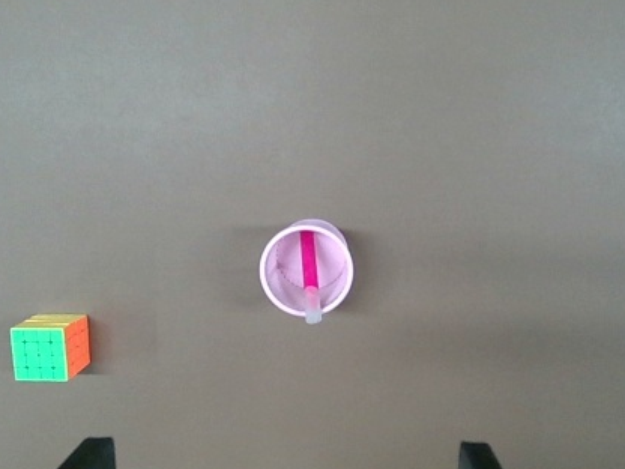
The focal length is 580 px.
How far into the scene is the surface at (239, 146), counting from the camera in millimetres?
651 millimetres
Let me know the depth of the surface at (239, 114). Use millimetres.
647 millimetres
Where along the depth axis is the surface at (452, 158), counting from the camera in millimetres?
639 millimetres
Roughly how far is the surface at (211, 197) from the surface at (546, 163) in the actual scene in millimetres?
372 millimetres
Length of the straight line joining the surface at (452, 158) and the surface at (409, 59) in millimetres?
116 millimetres
